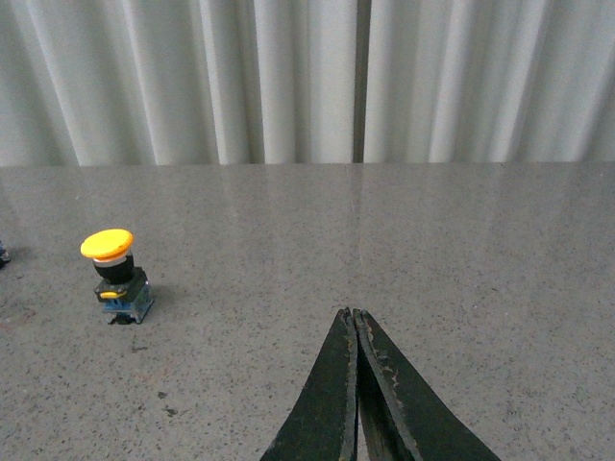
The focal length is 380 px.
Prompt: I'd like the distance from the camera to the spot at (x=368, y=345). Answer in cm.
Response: 8.1 cm

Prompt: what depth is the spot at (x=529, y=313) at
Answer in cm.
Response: 33.4 cm

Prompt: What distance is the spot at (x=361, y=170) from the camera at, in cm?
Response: 64.9 cm

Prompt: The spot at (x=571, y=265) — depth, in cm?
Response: 39.8 cm

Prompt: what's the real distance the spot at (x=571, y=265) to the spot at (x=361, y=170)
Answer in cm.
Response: 34.3 cm

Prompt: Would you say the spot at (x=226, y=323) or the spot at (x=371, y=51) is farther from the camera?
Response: the spot at (x=371, y=51)

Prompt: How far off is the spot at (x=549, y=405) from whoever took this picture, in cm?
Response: 25.7 cm

